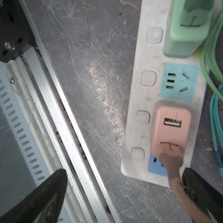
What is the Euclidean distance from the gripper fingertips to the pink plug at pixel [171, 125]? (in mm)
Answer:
It's 52 mm.
